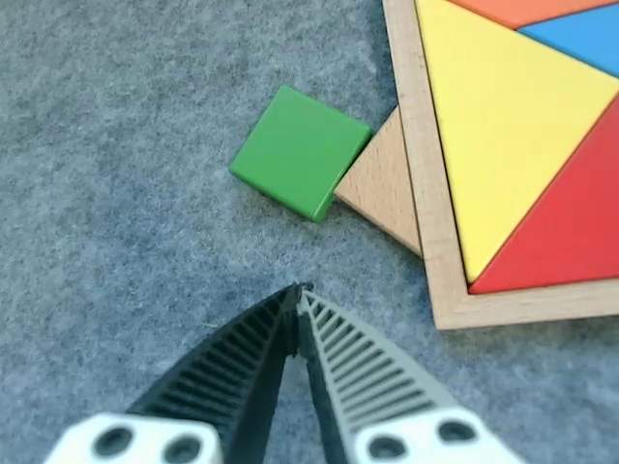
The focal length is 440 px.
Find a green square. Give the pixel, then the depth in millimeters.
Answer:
(300, 149), 145 millimeters

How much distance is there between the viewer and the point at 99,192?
0.581 feet

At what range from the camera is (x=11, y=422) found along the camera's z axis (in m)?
0.169

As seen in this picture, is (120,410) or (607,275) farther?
(120,410)

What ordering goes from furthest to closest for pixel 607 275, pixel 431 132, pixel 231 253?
pixel 231 253 → pixel 431 132 → pixel 607 275

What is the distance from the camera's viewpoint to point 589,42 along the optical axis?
126 millimetres

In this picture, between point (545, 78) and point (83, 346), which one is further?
point (83, 346)

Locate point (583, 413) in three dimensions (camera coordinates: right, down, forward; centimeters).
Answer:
(7.6, 5.0, 12.1)

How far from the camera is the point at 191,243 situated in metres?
0.162

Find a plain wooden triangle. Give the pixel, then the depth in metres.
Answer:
(382, 184), 0.138 metres

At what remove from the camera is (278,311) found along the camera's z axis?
122 mm

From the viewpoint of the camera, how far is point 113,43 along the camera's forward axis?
0.622ft

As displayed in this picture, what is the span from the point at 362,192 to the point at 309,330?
4.9 centimetres

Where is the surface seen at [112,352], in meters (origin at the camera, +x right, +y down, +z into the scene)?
(-0.073, 0.045, 0.162)

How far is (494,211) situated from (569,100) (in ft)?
0.124

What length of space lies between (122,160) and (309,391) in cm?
11.6

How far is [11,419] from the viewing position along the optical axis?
0.555ft

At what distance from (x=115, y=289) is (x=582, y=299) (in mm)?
155

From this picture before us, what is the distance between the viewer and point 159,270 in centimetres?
16.3
